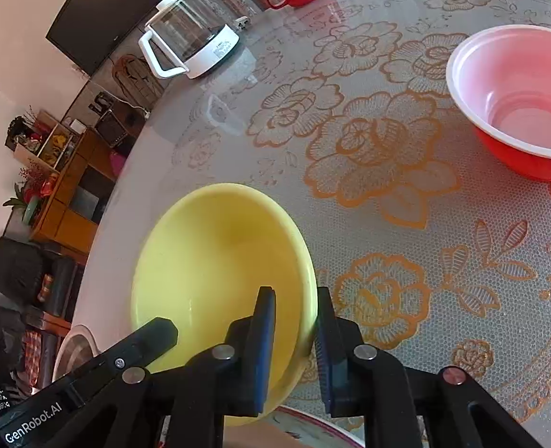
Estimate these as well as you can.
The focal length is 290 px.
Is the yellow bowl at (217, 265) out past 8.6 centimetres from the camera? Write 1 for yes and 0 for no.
1
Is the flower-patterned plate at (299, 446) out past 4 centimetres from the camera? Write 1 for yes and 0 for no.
1
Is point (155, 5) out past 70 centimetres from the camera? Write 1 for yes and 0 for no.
1
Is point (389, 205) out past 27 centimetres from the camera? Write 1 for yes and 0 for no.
0
